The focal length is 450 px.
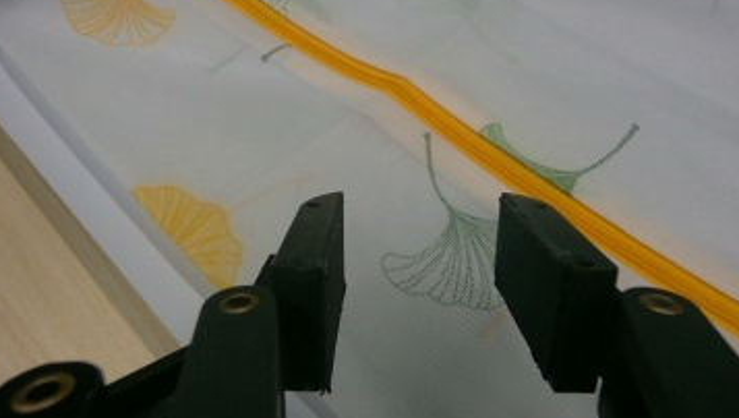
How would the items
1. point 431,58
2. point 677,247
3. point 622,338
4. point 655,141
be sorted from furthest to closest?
point 431,58 → point 655,141 → point 677,247 → point 622,338

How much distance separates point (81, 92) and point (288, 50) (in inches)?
3.08

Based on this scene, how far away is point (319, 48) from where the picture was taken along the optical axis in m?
0.179

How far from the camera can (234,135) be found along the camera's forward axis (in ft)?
0.512

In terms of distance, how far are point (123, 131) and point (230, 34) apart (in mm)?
59

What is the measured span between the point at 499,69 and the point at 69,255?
16.0 centimetres

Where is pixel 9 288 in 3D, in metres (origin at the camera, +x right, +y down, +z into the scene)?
(-0.106, 0.023, 0.134)

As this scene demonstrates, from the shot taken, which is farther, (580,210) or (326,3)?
(326,3)

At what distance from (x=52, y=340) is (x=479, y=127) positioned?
145 mm

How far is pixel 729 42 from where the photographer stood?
18.1cm

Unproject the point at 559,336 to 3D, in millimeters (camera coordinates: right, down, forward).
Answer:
(31, 21, 72)

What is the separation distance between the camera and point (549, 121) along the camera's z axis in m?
0.158

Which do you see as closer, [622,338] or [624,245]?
[622,338]

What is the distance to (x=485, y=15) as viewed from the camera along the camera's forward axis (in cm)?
19.0

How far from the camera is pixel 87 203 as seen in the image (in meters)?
0.143

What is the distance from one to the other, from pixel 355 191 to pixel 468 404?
6.9 centimetres

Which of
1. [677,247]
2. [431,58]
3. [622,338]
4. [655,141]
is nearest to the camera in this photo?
[622,338]

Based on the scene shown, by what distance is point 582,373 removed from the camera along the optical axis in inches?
2.87

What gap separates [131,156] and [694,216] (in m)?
0.184

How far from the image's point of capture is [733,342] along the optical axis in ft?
0.385

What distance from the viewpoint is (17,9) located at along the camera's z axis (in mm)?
194

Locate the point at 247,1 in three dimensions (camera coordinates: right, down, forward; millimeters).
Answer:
(-53, -91, 195)

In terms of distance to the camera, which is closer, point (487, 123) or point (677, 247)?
point (677, 247)
